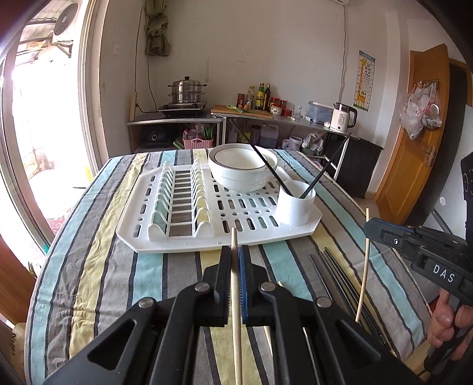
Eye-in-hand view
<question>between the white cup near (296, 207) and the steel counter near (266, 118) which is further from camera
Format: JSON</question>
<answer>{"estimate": "steel counter"}</answer>
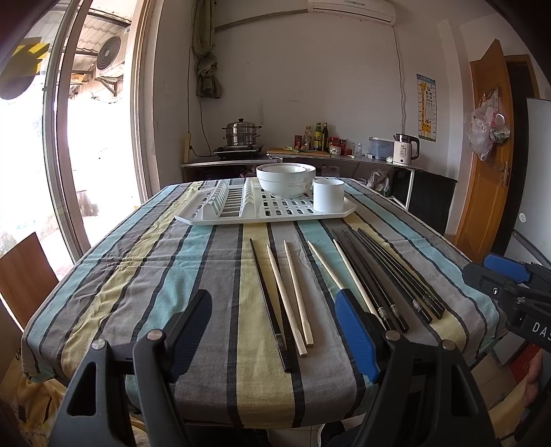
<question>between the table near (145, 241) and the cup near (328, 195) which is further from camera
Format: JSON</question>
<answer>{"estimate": "cup"}</answer>
